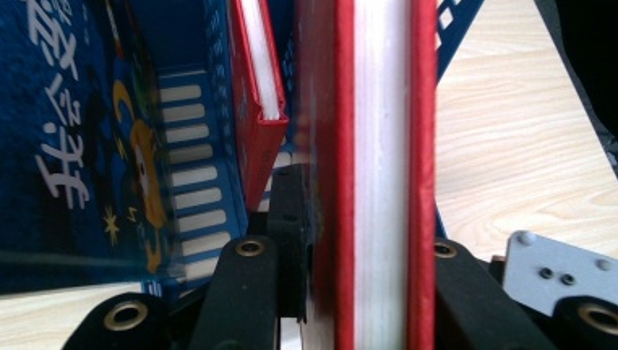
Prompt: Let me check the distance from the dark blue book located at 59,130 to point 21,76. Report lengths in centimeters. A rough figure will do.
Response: roughly 2 centimeters

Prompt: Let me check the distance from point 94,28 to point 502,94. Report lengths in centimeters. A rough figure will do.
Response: roughly 48 centimeters

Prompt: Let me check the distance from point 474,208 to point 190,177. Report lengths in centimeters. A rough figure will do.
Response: roughly 33 centimeters

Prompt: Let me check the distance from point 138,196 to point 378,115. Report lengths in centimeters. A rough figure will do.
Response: roughly 19 centimeters

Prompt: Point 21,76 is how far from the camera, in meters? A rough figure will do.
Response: It's about 0.10 meters away.

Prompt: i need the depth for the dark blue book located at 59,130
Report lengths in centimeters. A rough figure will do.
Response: Looks like 12 centimeters.

